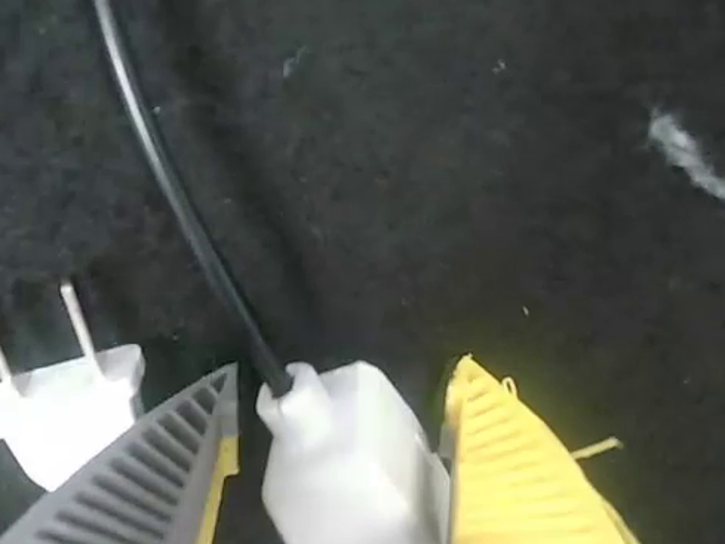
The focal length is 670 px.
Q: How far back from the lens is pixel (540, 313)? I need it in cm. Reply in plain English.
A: Pixel (540, 313) has a depth from the camera of 11.6 centimeters.
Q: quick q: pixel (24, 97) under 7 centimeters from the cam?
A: No.
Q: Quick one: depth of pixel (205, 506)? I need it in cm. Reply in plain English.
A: Pixel (205, 506) is at a depth of 9.7 centimeters.
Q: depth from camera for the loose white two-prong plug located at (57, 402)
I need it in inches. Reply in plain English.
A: The loose white two-prong plug located at (57, 402) has a depth from the camera of 3.9 inches.
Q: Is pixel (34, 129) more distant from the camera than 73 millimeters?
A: Yes.
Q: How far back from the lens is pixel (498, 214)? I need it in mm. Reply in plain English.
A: The z-distance from the camera to pixel (498, 214) is 107 millimeters.
